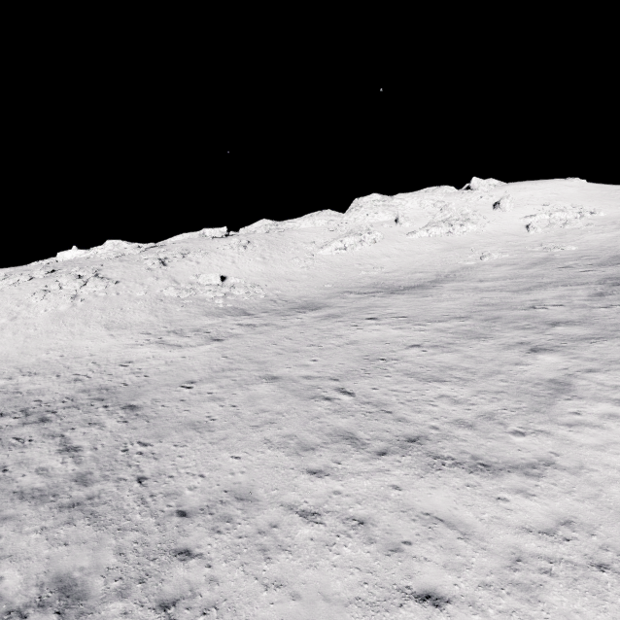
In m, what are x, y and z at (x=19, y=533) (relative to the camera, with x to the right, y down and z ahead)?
(-7.88, 6.06, 8.45)

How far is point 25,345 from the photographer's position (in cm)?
2416

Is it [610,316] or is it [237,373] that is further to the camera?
[610,316]

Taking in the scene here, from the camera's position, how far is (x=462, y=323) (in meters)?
20.3

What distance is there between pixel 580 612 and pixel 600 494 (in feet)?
12.0

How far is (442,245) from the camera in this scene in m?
47.6

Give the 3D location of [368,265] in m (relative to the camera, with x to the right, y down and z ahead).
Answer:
(8.21, -6.19, 43.44)

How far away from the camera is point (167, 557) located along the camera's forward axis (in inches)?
302

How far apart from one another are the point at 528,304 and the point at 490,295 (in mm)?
3558

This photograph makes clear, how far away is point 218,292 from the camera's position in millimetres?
33125

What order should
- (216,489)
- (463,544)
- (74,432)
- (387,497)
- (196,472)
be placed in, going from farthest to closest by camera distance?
1. (74,432)
2. (196,472)
3. (216,489)
4. (387,497)
5. (463,544)

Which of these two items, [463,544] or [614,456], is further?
[614,456]

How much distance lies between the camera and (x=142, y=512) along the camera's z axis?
8892 millimetres

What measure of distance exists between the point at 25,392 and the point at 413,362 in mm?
21392

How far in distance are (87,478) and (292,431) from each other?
6945 mm

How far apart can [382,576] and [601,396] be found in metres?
11.2

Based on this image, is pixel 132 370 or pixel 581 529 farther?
pixel 132 370

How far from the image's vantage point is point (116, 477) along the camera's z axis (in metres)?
10.2

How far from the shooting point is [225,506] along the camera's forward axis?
8955 mm

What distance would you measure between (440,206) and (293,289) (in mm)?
42059

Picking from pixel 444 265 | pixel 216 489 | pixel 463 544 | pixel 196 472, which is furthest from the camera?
pixel 444 265

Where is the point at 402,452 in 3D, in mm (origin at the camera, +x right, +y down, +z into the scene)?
(3150, 4829, 10556)
